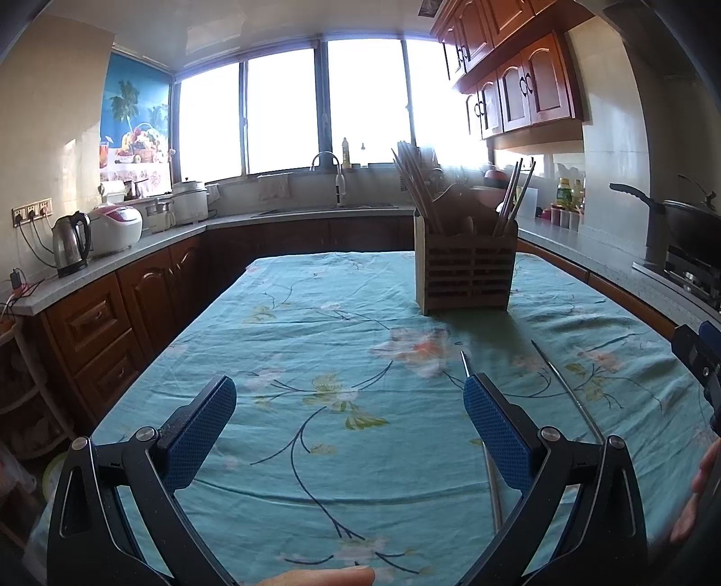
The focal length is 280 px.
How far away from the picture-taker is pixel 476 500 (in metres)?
0.128

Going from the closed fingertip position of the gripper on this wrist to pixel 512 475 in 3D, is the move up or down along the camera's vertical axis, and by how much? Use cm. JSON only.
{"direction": "down", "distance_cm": 1.9}

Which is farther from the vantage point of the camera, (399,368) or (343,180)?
(343,180)

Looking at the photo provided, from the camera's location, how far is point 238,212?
1869mm

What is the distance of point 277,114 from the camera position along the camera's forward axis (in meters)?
1.785

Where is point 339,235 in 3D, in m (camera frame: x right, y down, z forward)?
(-0.036, -0.307, 1.387)

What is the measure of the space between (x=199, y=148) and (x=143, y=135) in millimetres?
545

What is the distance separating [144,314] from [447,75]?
91.39 inches

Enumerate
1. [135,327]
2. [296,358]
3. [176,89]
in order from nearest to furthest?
[296,358] → [135,327] → [176,89]

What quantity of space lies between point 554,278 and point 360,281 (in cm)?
43.2

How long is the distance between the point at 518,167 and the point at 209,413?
464 millimetres

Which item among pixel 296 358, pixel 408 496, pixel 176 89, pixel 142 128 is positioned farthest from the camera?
pixel 176 89

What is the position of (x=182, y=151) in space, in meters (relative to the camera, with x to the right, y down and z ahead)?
(-1.420, -1.251, 1.862)

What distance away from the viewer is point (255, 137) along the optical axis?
73.18 inches

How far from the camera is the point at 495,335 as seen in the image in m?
0.313

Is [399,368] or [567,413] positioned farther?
[399,368]

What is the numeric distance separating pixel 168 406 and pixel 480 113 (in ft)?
6.515

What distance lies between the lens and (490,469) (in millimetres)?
148

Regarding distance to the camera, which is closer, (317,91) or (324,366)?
(324,366)

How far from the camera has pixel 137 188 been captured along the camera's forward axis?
52.98 inches

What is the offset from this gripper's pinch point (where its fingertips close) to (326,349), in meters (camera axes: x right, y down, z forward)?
(-0.023, 0.026, 0.184)

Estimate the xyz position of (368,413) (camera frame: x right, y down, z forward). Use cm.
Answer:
(1.8, 9.8, 21.8)

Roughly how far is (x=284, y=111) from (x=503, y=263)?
210.6cm

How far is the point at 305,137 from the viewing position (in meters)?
1.852

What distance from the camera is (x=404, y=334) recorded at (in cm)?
33.6

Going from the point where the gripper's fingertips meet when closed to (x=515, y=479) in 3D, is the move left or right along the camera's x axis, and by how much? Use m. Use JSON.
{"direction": "right", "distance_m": 0.050}

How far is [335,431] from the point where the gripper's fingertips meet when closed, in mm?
101
